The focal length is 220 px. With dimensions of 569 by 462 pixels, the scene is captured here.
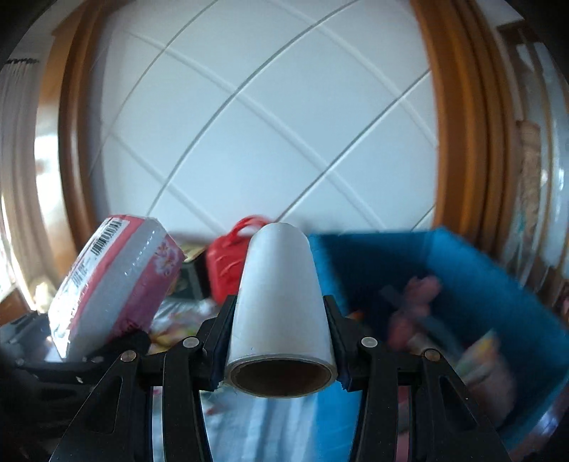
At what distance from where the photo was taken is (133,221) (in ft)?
0.445

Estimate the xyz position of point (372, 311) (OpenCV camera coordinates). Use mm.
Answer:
(221, 168, 476)

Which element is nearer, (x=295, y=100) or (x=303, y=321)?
(x=303, y=321)

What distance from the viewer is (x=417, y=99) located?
0.579 m

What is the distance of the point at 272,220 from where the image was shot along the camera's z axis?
786 millimetres

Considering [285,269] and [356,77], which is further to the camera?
[356,77]

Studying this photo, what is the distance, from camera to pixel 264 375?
9.2 cm

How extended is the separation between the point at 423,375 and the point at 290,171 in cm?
72.5

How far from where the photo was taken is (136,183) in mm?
736

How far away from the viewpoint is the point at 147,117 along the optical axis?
0.637 metres

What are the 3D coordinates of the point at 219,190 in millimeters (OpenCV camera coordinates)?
(-218, -184, 749)

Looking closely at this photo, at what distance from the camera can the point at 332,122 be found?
0.648 metres

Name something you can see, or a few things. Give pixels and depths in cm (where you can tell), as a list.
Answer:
- white film roll [281, 302]
- blue container [491, 281]
- red carry case [228, 263]: 66.0 cm

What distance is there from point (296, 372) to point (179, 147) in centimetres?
81.6

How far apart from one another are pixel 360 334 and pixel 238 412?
457mm

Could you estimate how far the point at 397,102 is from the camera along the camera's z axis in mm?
595

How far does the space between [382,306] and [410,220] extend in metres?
0.474

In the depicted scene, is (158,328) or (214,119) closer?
(158,328)
